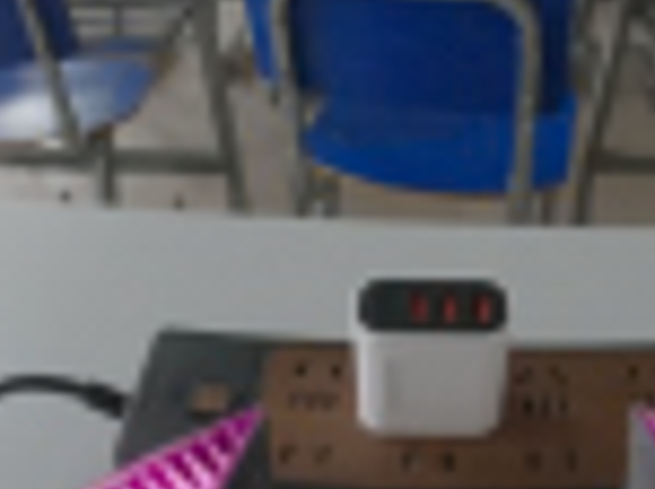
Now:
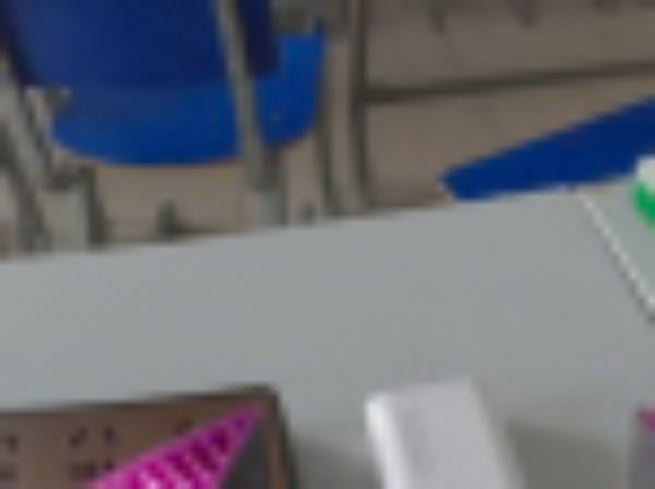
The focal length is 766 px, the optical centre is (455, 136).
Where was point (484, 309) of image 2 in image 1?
out of view
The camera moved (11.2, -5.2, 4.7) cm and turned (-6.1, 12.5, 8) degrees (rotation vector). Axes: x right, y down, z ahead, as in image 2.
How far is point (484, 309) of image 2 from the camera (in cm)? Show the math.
Match in image 1: out of view, so can't triangulate
Depth ≈ 35.0 cm
